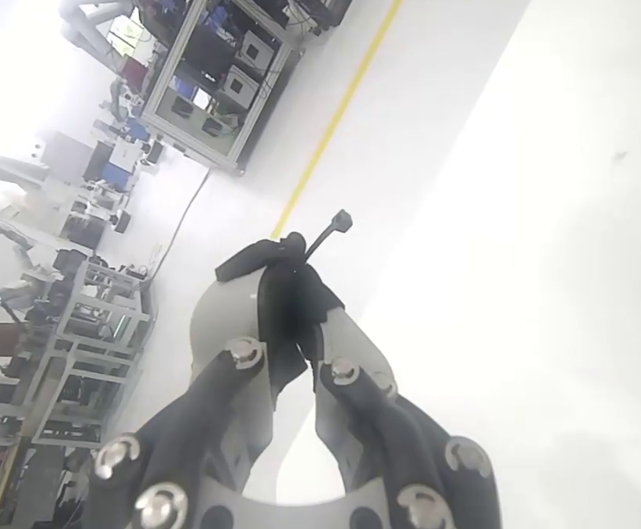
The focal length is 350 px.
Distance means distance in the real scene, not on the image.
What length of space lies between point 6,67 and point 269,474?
21.151 ft

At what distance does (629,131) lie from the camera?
329 millimetres

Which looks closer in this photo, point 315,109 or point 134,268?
point 315,109

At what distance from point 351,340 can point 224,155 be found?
3252mm

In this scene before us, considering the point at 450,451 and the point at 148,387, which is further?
the point at 148,387

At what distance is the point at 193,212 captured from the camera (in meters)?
4.006

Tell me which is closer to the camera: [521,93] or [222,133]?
[521,93]

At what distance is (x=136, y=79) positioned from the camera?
9.441 ft

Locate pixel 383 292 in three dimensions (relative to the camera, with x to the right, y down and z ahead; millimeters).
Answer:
(82, 39, 472)

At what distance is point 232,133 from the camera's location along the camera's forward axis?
10.183 ft

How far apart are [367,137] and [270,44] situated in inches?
70.40

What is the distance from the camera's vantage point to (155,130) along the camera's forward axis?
2.793 m

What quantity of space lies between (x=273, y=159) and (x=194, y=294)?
1.365m

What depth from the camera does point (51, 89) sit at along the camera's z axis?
493.3cm

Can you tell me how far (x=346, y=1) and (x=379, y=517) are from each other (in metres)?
3.329

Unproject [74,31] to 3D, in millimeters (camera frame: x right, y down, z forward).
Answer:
(-2018, -1889, 2770)

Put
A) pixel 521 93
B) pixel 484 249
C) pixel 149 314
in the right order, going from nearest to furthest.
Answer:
pixel 484 249, pixel 521 93, pixel 149 314

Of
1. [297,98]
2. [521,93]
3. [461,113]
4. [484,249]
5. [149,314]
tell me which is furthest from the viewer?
[149,314]

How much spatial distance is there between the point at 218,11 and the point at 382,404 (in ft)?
12.006

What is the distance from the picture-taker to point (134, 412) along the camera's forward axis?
9.981ft

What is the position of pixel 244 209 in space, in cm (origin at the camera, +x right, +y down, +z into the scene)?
(-64.2, -45.1, 286.3)

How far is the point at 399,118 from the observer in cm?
176.7

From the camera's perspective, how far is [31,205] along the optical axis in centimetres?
496.8
